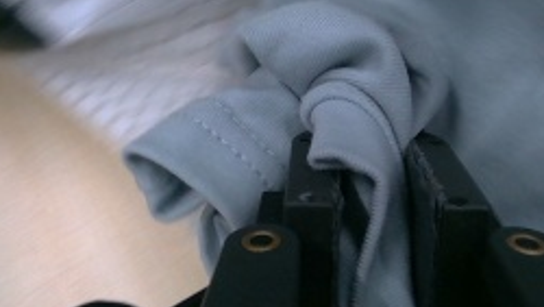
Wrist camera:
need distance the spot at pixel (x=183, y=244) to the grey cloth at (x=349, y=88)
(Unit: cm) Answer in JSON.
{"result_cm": 5.8}
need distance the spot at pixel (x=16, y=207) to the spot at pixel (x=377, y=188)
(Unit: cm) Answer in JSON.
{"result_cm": 10.2}
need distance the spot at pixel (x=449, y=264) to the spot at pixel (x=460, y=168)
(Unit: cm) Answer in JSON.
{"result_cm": 1.8}
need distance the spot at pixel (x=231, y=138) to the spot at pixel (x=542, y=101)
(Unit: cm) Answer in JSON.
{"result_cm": 7.9}
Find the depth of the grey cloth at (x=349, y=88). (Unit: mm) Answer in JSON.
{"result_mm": 97}
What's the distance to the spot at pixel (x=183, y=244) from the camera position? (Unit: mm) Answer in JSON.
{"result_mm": 121}
